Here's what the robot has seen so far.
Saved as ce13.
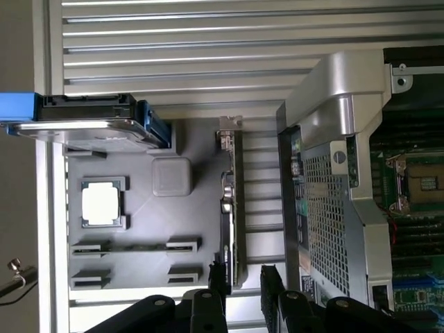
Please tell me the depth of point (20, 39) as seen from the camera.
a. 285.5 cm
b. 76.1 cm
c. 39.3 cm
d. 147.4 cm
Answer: c
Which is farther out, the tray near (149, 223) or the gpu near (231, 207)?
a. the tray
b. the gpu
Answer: a
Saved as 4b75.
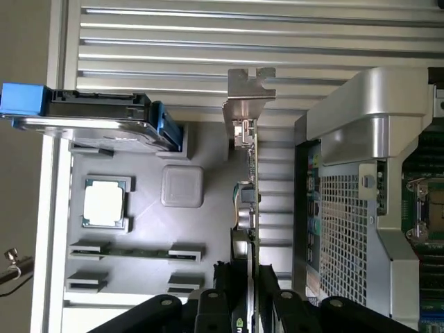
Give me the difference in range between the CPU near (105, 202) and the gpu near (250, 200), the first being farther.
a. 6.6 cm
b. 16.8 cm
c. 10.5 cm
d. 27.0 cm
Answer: b
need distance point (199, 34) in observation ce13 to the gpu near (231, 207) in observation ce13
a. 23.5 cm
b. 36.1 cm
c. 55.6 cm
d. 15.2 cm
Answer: a
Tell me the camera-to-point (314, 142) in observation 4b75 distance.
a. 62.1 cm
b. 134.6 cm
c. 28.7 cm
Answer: c
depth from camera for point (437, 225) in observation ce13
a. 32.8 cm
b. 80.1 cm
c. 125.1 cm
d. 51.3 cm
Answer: a
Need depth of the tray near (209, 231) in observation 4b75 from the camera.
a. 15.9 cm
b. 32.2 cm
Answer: b
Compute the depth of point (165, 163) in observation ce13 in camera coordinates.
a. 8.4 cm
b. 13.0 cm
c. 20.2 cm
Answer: c
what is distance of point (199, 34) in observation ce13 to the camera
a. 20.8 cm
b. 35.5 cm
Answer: b
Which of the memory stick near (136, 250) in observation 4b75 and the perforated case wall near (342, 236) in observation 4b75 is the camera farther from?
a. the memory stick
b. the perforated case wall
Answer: a
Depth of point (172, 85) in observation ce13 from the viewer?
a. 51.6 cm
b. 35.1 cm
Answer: b
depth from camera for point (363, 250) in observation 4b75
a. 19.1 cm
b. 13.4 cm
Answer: a
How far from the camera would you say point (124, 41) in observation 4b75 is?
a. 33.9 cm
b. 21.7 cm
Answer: a
